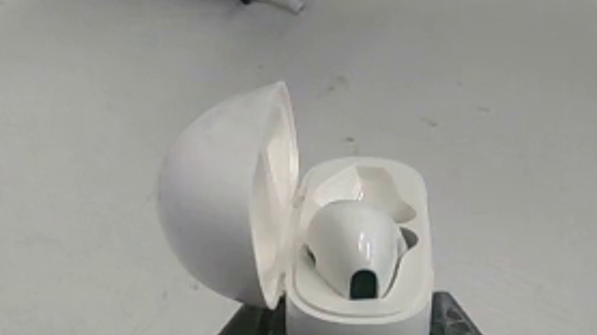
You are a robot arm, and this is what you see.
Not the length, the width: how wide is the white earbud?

14 mm

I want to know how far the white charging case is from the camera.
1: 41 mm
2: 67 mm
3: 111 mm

3

